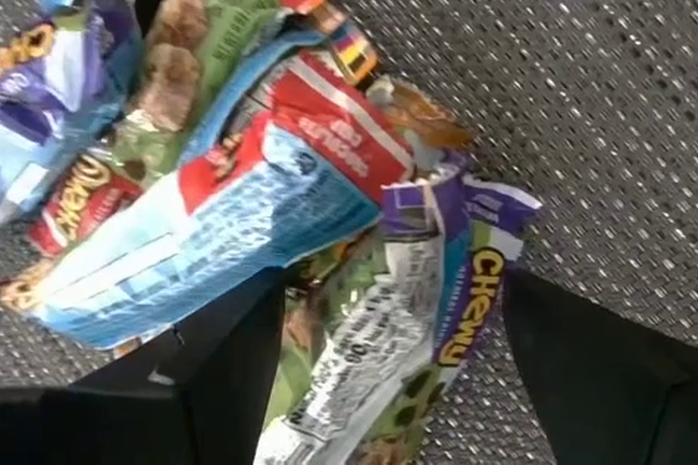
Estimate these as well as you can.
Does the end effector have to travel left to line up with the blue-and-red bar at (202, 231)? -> Yes
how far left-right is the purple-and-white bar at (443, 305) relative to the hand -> 9 mm right
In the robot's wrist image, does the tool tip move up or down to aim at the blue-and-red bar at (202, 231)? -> Up
